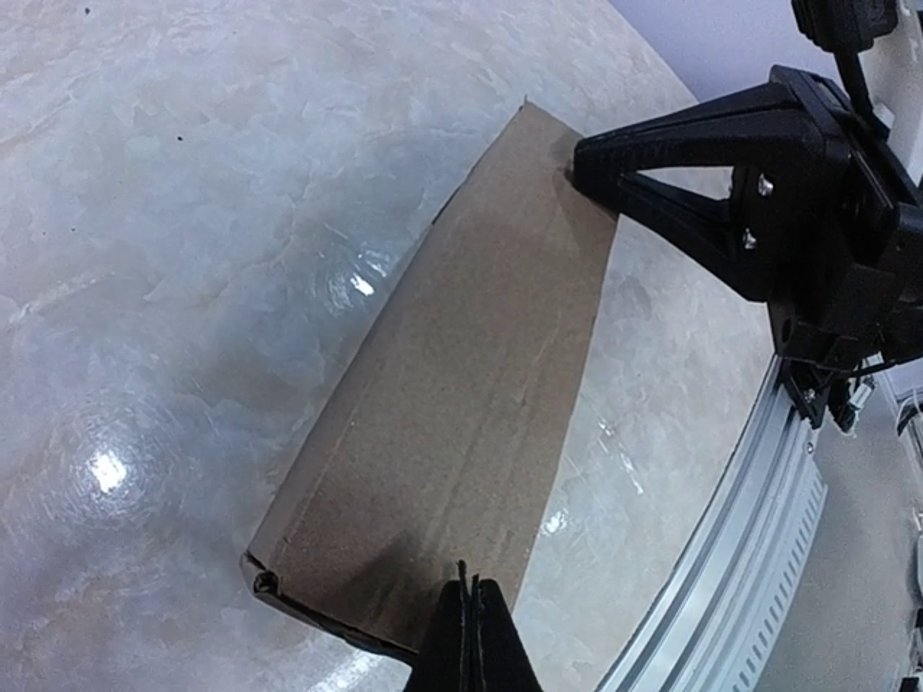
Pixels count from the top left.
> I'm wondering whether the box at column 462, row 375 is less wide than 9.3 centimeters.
yep
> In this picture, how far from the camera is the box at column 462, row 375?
119 millimeters
